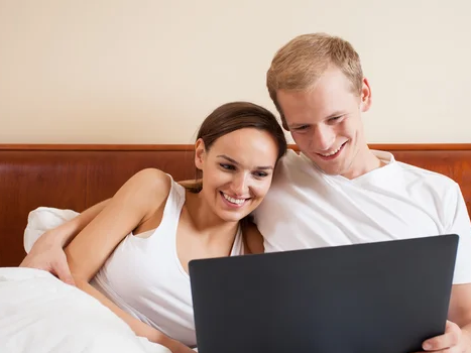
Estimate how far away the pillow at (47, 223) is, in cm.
155.6
